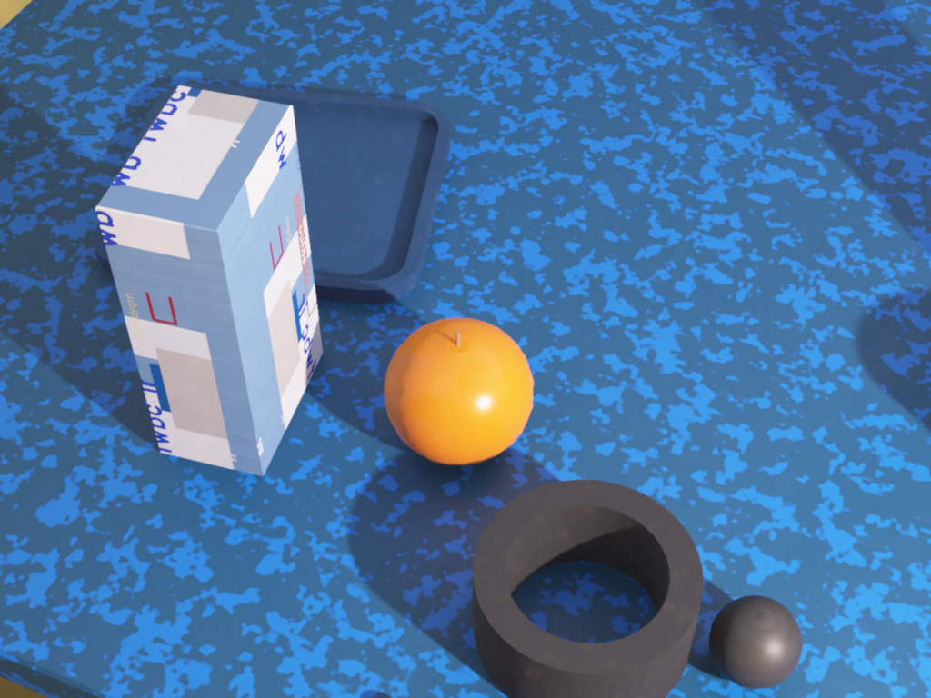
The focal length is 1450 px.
Tell me the distance from the viewpoint to pixel (826,320).
a) 0.843 meters b) 2.747 meters c) 4.959 meters d) 1.521 meters
a
For the log: distance between the ball seen at (755,642) and pixel (234,268)?
a) 0.164 meters b) 0.292 meters
b
Please determine whether pixel (525,463) is closer to the camera than the box seen at (216,275).
a) Yes b) No
b
Report the depth value at the ball seen at (755,642).
a) 1.138 meters b) 0.377 meters c) 1.977 meters d) 0.655 meters
d
What depth would a depth sensor at the camera report for pixel (414,376)?
a) 1.431 meters b) 0.731 meters c) 2.802 meters
b
Tell me how far into the scene pixel (234,268) sits, measured from the camera.
a) 1.174 meters b) 0.665 meters
b
